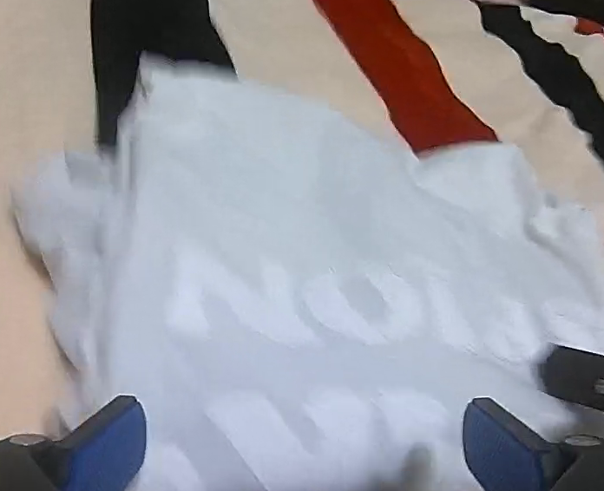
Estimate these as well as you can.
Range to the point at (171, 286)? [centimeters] 22.3 cm.
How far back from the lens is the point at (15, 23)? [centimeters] 43.6 cm.
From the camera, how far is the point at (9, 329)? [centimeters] 24.4 cm.
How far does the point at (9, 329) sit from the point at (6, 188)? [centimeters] 9.4 cm.
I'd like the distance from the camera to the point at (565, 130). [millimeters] 561 mm.
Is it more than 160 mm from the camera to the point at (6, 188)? Yep.
